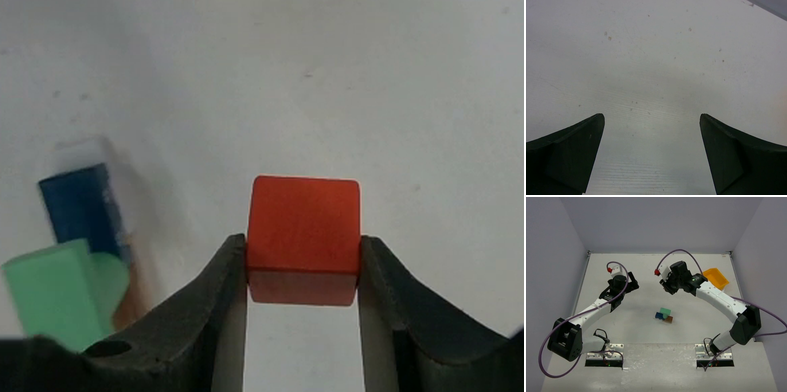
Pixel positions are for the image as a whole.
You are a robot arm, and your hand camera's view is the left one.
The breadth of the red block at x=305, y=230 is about 1.2 inches.
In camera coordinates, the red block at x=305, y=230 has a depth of 5.5 inches.
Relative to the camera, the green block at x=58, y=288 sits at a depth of 8.1 inches.
